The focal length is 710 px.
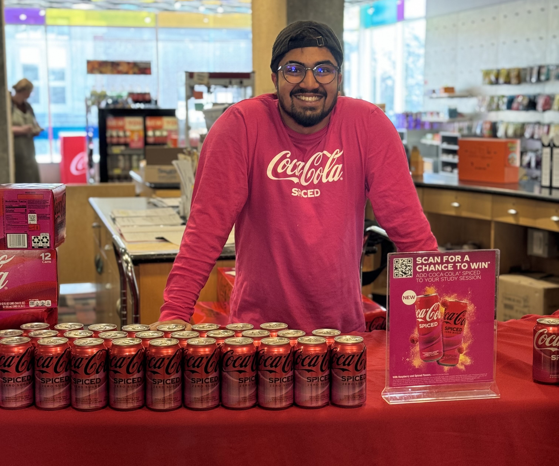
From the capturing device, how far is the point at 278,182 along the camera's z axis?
2.00m

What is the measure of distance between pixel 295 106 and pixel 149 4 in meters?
14.5

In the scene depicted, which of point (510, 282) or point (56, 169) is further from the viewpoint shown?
point (56, 169)

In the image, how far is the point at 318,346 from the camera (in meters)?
1.46

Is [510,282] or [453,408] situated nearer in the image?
[453,408]

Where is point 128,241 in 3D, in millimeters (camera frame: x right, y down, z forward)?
(-770, 46, 3652)

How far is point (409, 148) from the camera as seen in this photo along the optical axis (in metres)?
11.0

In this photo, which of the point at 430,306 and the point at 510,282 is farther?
the point at 510,282

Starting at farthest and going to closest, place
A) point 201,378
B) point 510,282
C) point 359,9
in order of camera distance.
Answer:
1. point 359,9
2. point 510,282
3. point 201,378

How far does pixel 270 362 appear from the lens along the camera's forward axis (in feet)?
4.73

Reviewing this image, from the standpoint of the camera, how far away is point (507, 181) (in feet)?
19.6

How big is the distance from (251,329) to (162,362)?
0.28 meters

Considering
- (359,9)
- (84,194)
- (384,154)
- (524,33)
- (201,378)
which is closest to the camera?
(201,378)

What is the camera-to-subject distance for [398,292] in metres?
1.51

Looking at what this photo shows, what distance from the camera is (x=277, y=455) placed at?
1.46 m

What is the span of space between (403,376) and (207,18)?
16109 millimetres

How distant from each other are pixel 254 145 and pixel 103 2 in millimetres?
14168

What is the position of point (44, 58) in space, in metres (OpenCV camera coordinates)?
(-5.23, -3.87, 15.87)

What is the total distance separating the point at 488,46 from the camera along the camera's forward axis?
36.6ft

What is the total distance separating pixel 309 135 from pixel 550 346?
0.85 metres

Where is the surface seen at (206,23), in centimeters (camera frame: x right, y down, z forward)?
(-171, -491, 1670)

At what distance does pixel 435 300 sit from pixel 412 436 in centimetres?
29

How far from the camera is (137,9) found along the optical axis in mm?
15953
